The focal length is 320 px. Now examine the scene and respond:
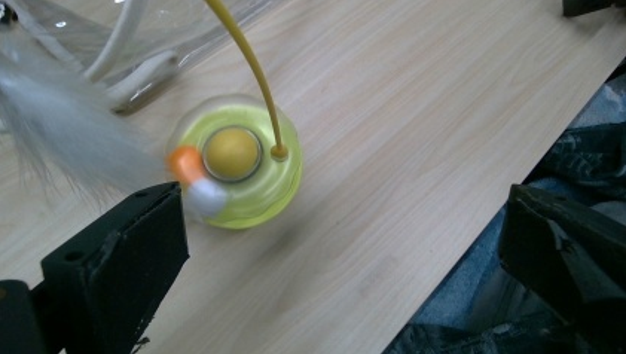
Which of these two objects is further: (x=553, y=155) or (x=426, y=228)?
(x=553, y=155)

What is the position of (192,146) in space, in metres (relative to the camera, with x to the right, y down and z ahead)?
(-0.075, -0.019, 0.200)

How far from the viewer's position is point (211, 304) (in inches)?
8.62

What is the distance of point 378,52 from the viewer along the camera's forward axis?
1.026 ft

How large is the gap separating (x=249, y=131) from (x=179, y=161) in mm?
46

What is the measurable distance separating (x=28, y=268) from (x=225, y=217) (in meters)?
0.139

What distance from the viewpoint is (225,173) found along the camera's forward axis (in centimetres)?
19.4

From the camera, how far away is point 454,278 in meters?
0.257

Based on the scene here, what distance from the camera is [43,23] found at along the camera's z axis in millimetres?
274

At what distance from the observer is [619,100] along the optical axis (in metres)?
0.335

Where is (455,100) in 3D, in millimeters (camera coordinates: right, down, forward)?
(136, -73, 306)

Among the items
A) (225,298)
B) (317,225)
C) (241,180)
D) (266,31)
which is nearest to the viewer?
(241,180)

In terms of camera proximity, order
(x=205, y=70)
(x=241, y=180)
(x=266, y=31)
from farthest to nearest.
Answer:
(x=266, y=31) → (x=205, y=70) → (x=241, y=180)

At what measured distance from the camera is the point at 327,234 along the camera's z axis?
0.810 feet

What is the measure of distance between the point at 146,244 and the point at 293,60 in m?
0.258

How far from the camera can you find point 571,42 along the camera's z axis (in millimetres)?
357

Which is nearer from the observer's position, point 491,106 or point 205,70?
point 205,70

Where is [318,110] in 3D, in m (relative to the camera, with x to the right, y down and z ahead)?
(0.005, -0.058, 0.282)

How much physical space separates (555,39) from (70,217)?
49.4cm

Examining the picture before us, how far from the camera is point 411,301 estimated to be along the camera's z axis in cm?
23.7

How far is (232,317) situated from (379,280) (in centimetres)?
10.8

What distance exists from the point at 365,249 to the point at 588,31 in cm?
37.1

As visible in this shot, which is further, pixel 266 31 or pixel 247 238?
pixel 266 31
